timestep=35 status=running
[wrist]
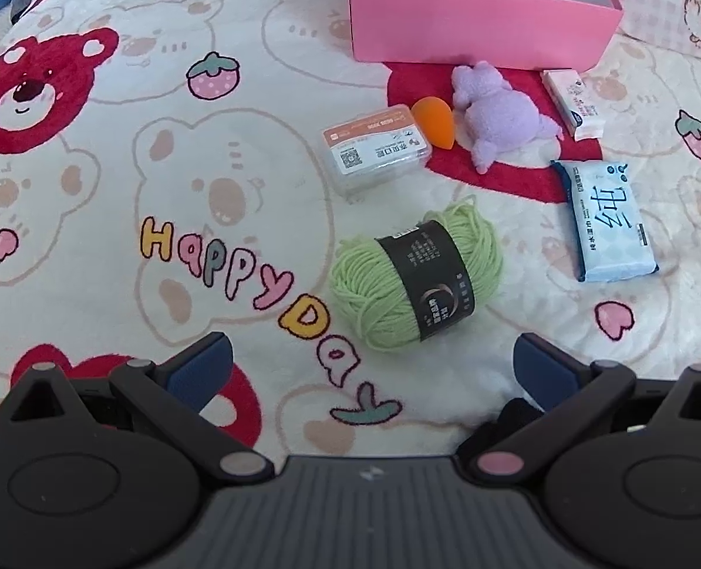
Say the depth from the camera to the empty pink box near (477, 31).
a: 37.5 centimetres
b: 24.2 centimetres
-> a
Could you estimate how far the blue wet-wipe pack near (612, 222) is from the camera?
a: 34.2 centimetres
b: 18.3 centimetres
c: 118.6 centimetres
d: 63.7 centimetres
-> a
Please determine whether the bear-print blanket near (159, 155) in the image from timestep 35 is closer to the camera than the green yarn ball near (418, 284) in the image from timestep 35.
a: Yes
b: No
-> b
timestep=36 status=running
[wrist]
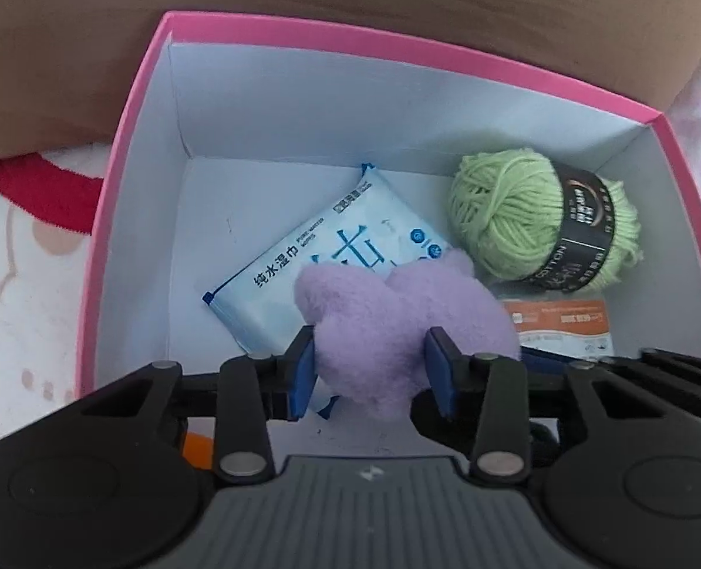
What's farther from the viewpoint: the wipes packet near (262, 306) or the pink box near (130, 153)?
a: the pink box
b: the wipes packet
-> b
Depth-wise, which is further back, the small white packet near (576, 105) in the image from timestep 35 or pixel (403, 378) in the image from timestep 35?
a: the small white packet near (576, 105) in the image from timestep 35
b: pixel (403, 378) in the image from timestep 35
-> a
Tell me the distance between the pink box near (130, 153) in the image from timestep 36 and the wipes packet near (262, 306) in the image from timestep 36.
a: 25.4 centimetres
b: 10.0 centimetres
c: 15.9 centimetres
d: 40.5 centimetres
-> b
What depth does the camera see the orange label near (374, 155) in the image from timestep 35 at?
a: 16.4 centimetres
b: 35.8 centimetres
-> b
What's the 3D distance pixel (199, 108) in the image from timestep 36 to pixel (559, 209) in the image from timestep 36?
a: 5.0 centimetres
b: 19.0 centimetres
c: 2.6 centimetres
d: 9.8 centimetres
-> b
